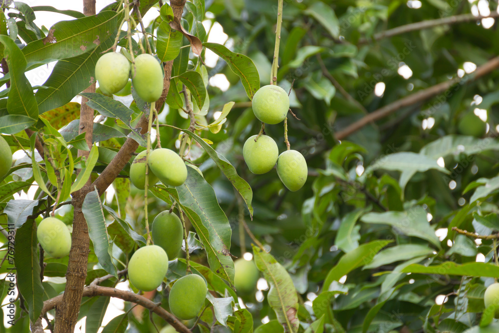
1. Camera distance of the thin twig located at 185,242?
114.0 cm
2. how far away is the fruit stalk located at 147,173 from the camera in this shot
105.3 cm
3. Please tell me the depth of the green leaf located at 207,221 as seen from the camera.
116.4 cm
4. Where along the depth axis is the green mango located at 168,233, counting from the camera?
114.8 cm
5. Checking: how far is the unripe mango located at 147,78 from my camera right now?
101.1 cm
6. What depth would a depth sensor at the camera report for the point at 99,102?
117.5 cm
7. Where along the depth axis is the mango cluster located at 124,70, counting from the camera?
103.0 cm
